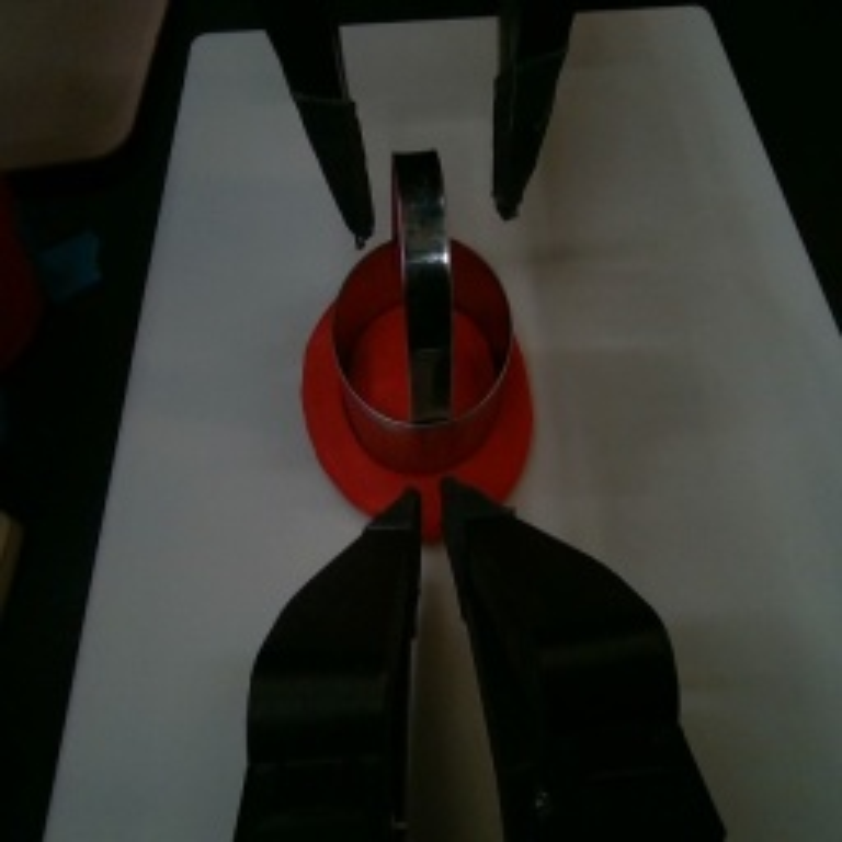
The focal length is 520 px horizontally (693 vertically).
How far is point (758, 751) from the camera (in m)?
0.141
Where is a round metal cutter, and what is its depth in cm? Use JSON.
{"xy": [422, 356], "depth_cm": 12.4}
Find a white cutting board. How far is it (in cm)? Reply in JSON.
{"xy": [659, 495], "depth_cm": 16.8}
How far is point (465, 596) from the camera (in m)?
0.125
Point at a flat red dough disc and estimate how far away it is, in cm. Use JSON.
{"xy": [346, 429], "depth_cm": 15.8}
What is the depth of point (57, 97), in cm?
24.4
